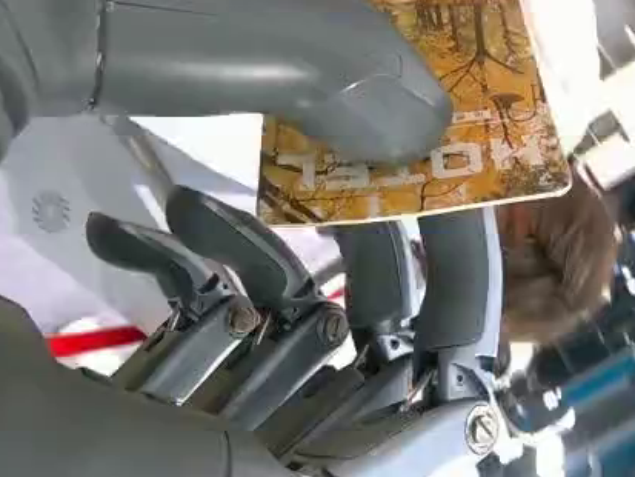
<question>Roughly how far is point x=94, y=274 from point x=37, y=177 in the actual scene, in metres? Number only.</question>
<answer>0.24</answer>
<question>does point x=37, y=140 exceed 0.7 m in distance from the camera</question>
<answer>yes</answer>
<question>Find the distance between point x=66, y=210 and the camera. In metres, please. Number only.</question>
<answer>1.53</answer>
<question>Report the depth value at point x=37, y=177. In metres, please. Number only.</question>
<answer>1.55</answer>
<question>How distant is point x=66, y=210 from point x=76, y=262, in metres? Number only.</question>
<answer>0.11</answer>
